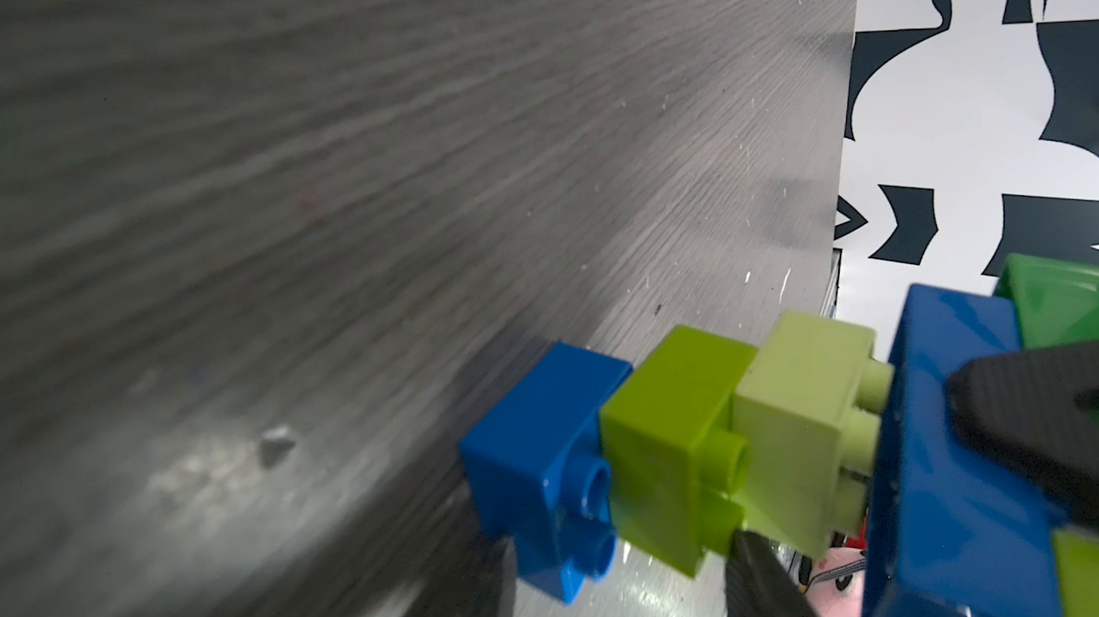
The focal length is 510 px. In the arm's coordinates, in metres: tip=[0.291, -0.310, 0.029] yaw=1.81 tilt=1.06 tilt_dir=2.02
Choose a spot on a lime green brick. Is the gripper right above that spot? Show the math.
Lime green brick: at (672, 447)
Going straight down, the gripper lands at: (603, 566)
Gap right in the image ≈ -0.004 m
Gap up in the image ≈ 0.031 m
Image right, in the arm's axes = (cos(yaw), sin(yaw)) = (cos(1.81), sin(1.81)) = (-0.237, 0.972)
Image up, in the arm's axes = (-sin(yaw), cos(yaw)) = (-0.972, -0.237)
Move = gap right × image right + gap up × image up = -0.004 × (-0.237, 0.972) + 0.031 × (-0.972, -0.237) = (-0.029, -0.011) m
Goal = tip + move = (0.291, -0.310) + (-0.029, -0.011) = (0.262, -0.321) m
Distance to move = √((-0.029)² + (-0.011)²) = 0.031 m
Lined up (within 0.02 m)? 0.031 ≥ 0.02, so no
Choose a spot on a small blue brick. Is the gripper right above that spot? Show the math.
Small blue brick: at (536, 465)
Going straight down, the gripper lands at: (603, 566)
Gap right in the image ≈ -0.016 m
Gap up in the image ≈ 0.029 m
Image right, in the arm's axes = (cos(yaw), sin(yaw)) = (cos(1.81), sin(1.81)) = (-0.237, 0.972)
Image up, in the arm's axes = (-sin(yaw), cos(yaw)) = (-0.972, -0.237)
Move = gap right × image right + gap up × image up = -0.016 × (-0.237, 0.972) + 0.029 × (-0.972, -0.237) = (-0.024, -0.022) m
Goal = tip + move = (0.291, -0.310) + (-0.024, -0.022) = (0.267, -0.332) m
Distance to move = √((-0.024)² + (-0.022)²) = 0.033 m
Lined up (within 0.02 m)? 0.033 ≥ 0.02, so no
